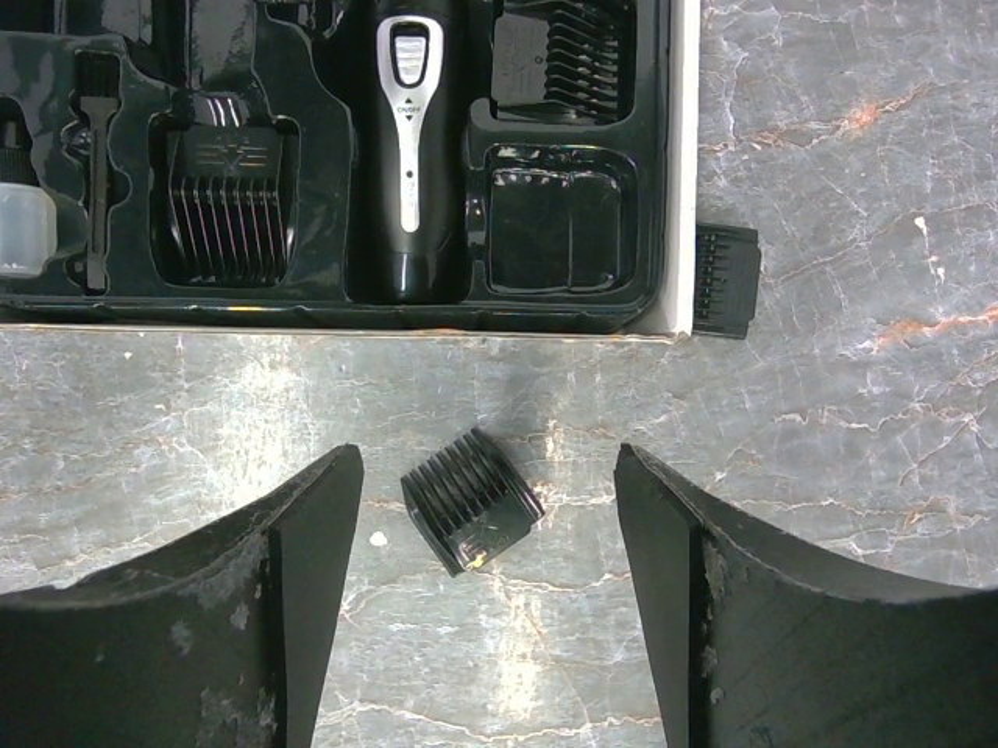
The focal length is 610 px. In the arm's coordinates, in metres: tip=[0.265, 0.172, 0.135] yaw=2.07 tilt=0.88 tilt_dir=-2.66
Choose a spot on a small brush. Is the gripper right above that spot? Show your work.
Small brush: at (97, 172)
Going straight down, the gripper lands at: (483, 425)
Error right in the image ≈ -0.137 m
Error up in the image ≈ 0.094 m
Image right, in the arm's axes = (cos(yaw), sin(yaw)) = (cos(2.07), sin(2.07)) = (-0.479, 0.878)
Image up, in the arm's axes = (-sin(yaw), cos(yaw)) = (-0.878, -0.479)
Move = error right × image right + error up × image up = -0.137 × (-0.479, 0.878) + 0.094 × (-0.878, -0.479) = (-0.017, -0.165) m
Target = tip + move = (0.265, 0.172) + (-0.017, -0.165) = (0.248, 0.007) m
Length of the move = √((-0.017)² + (-0.165)²) = 0.166 m
Lined up (within 0.02 m)? 0.166 ≥ 0.02, so no
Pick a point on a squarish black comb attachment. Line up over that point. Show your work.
Squarish black comb attachment: at (473, 519)
Going straight down, the gripper lands at: (483, 425)
Error right in the image ≈ -0.005 m
Error up in the image ≈ -0.039 m
Image right, in the arm's axes = (cos(yaw), sin(yaw)) = (cos(2.07), sin(2.07)) = (-0.479, 0.878)
Image up, in the arm's axes = (-sin(yaw), cos(yaw)) = (-0.878, -0.479)
Move = error right × image right + error up × image up = -0.005 × (-0.479, 0.878) + (-0.039) × (-0.878, -0.479) = (0.037, 0.014) m
Target = tip + move = (0.265, 0.172) + (0.037, 0.014) = (0.302, 0.186) m
Length of the move = √(0.037² + 0.014²) = 0.040 m
Lined up before moving (within 0.02 m)? 0.040 ≥ 0.02, so no
